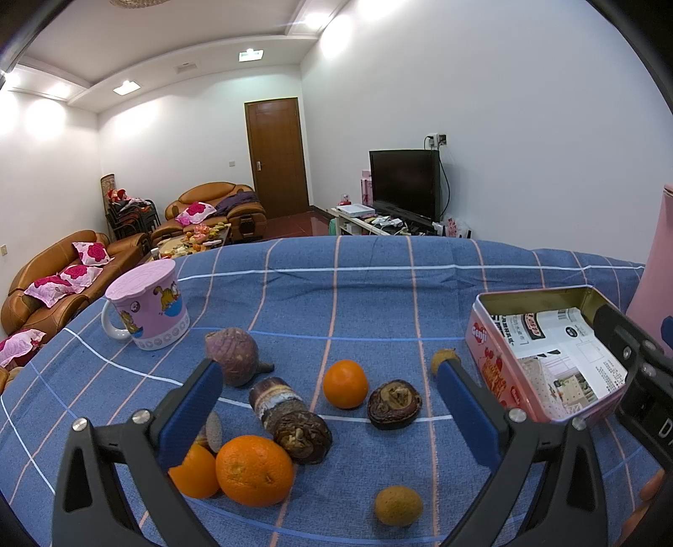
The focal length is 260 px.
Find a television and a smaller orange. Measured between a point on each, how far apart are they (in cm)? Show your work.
Television: at (405, 177), depth ~ 158.5 cm
Smaller orange: at (344, 384), depth ~ 17.4 cm
Offset in the image plane ~ 96.0 cm
Depth offset = 158.5 - 17.4 = 141.1 cm
Total distance = sqrt(offset in the image plane**2 + depth offset**2) = sqrt(96.0**2 + 141.1**2) = 170.7 cm
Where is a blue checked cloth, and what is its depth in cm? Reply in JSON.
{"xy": [382, 302], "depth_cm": 28.1}
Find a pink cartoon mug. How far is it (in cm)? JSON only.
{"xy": [146, 297], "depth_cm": 22.8}
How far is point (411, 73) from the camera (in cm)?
129.5
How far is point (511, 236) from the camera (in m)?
1.07
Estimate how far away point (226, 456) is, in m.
0.12
